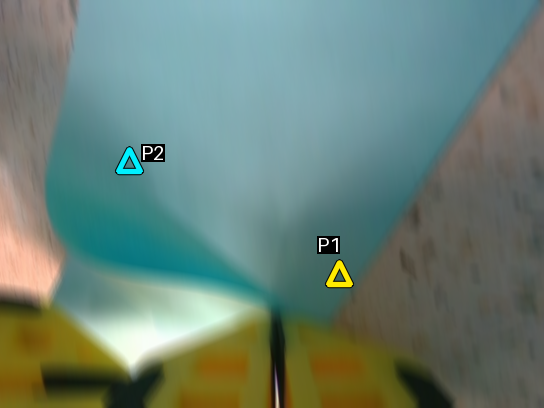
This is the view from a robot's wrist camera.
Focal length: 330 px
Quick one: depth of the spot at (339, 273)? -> I'd say 7.7 cm.
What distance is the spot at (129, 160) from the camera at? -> Looks like 10.0 cm.
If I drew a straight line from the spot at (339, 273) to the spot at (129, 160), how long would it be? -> Somewhere around 7.0 cm.
